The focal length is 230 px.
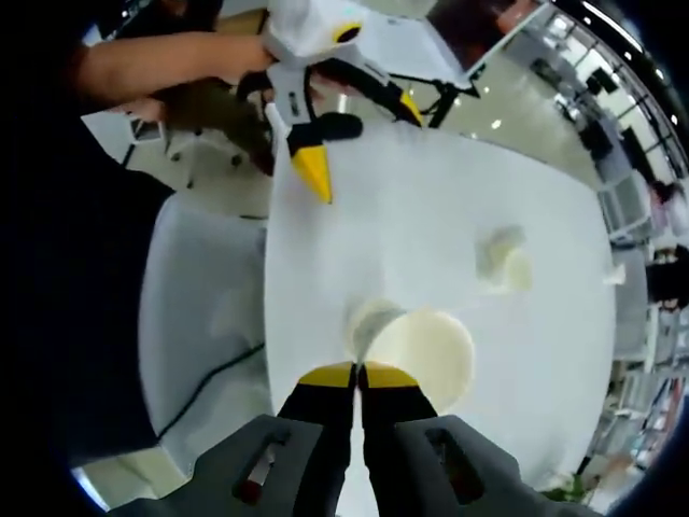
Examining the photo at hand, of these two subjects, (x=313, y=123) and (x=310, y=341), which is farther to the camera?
(x=310, y=341)

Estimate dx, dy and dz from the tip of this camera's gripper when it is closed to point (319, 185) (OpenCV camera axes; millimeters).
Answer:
(-40, -114, 41)

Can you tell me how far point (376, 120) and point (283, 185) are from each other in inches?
9.49

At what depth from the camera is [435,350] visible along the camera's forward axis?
0.11 meters

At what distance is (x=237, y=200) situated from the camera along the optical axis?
112.7 cm

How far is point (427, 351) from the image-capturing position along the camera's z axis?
0.11 meters

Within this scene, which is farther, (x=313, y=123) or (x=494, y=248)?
(x=494, y=248)

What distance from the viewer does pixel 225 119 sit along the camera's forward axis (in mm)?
609

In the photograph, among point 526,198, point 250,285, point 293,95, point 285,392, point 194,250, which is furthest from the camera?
point 526,198

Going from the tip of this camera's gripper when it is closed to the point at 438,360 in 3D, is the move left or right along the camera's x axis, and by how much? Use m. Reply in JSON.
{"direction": "right", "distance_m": 0.032}

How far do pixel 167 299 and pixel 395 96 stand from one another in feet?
1.11

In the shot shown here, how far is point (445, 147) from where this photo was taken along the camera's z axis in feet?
1.36

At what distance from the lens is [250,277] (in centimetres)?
33.2

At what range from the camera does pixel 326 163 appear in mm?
167

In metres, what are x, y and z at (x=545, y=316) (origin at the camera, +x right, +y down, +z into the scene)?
(0.427, 0.122, 0.371)

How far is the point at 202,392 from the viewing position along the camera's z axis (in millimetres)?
218

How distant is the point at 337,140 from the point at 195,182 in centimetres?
124.7

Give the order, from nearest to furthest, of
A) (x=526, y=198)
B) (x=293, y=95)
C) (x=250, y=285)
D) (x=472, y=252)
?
(x=293, y=95), (x=250, y=285), (x=472, y=252), (x=526, y=198)

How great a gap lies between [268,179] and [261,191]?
0.08 m

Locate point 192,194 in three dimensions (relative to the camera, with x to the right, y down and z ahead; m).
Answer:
(-1.014, -0.419, 1.101)

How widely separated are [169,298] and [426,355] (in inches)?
10.18

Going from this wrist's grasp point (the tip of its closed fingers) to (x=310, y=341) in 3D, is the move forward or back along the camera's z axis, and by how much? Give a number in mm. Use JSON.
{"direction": "forward", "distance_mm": 188}

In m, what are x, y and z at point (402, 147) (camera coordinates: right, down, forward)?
(0.091, -0.226, 0.401)

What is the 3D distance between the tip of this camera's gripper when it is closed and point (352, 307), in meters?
0.21

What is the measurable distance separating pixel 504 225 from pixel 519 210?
0.08m

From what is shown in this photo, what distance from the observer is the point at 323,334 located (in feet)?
1.05

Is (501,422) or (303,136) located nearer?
(303,136)
